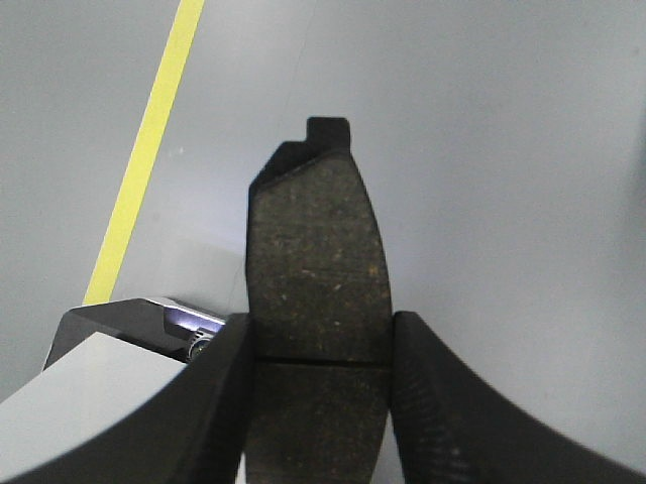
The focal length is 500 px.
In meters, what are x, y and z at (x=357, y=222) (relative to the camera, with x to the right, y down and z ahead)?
(0.007, -0.001, 0.114)

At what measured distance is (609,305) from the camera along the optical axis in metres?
0.912

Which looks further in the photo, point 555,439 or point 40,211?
point 40,211

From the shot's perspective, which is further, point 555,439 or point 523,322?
point 523,322

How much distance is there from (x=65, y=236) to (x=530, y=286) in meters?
1.083

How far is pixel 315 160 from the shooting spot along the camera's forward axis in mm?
114

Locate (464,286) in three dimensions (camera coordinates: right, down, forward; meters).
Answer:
(0.271, 0.120, 0.994)

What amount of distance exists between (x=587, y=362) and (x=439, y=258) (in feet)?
1.073

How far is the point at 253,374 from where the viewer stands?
11.7cm

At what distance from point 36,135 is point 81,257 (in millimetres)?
459

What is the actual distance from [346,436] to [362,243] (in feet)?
0.154

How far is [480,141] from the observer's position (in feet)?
3.144

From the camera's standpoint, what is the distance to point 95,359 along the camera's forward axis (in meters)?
1.287

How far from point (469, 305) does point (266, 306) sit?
98.3cm

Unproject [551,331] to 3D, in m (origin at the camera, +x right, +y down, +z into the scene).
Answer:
(0.410, 0.193, 0.930)

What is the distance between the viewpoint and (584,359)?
0.931m

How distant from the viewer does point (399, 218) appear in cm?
105.3

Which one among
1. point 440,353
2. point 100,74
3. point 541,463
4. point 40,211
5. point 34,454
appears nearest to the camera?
point 541,463

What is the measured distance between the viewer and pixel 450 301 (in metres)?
1.129

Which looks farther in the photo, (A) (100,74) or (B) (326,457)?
(A) (100,74)

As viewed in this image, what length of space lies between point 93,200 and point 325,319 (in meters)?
1.016

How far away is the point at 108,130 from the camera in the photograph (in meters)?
1.169

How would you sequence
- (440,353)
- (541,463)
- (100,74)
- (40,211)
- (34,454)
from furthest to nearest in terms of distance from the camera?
1. (40,211)
2. (100,74)
3. (34,454)
4. (440,353)
5. (541,463)
